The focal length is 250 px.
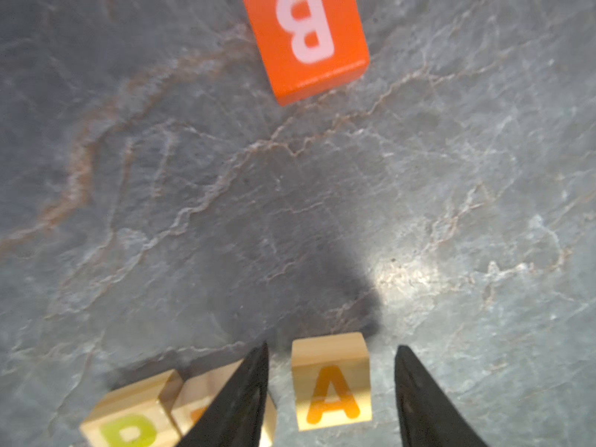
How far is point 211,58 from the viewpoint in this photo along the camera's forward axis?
85 mm

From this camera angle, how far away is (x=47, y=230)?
0.098 meters

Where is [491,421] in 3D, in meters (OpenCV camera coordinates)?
(0.097, 0.093, 0.117)

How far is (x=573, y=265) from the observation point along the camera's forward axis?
9.9 centimetres

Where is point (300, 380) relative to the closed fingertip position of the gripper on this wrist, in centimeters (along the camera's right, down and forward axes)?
(-0.8, 0.6, 0.0)

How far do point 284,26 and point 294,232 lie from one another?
61mm

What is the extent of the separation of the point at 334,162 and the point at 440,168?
4.1cm

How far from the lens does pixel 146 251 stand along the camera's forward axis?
3.90 inches

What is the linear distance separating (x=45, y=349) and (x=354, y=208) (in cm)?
13.0

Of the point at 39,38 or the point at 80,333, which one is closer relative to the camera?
the point at 39,38

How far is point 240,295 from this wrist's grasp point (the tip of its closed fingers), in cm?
4.0

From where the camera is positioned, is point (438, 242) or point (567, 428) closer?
point (438, 242)

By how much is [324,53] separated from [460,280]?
0.318ft

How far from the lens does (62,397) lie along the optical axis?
0.370ft

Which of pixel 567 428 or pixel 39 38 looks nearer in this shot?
pixel 39 38

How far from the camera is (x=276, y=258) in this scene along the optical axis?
99mm

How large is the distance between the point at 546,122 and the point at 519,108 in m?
0.013

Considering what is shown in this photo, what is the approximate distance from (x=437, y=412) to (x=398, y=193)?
0.065 metres

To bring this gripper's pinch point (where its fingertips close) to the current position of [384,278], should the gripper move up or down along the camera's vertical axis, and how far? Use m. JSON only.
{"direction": "up", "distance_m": 0.028}

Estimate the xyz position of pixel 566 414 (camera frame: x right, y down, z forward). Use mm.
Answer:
(139, 92, 116)

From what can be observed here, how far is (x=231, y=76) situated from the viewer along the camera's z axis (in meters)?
0.086

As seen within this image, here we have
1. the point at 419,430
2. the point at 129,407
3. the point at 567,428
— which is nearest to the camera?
the point at 419,430

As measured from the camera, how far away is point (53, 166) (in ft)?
0.305

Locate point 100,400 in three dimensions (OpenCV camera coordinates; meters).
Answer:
(-0.076, 0.065, 0.107)

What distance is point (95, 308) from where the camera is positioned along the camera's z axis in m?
0.104

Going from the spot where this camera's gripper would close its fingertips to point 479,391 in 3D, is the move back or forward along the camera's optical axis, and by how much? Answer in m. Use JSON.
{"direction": "forward", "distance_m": 0.018}

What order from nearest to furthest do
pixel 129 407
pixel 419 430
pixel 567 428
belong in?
pixel 419 430
pixel 129 407
pixel 567 428
